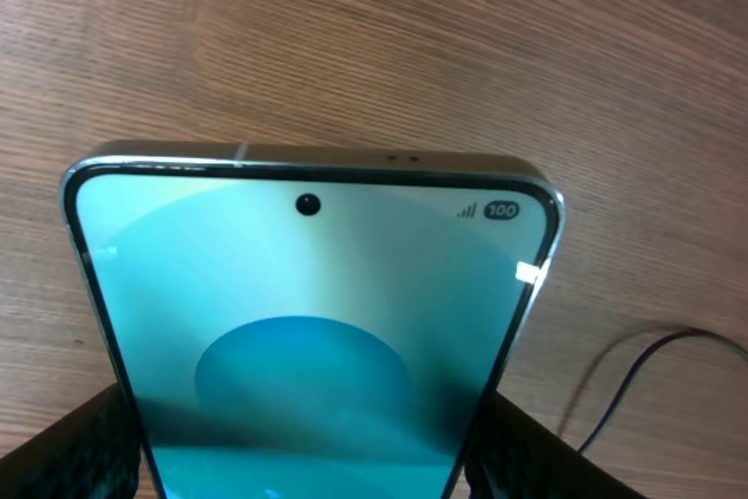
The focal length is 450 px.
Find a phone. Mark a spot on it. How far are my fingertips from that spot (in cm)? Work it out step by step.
Where the fingertips would meet: pixel (304, 410), depth ≈ 9.5 cm
Phone: pixel (313, 276), depth ≈ 7.2 cm
Ahead = object depth − fingertip depth = 7.2 − 9.5 = -2.3 cm
Right of the fingertips ≈ 0.2 cm
Down from the fingertips ≈ -3.0 cm
Distance = √(ahead² + right² + down²) = √((-2.3)² + 0.2² + (-3.0)²) = 3.8 cm
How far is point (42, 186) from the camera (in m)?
0.195
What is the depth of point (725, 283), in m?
0.278
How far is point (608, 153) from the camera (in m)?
0.232
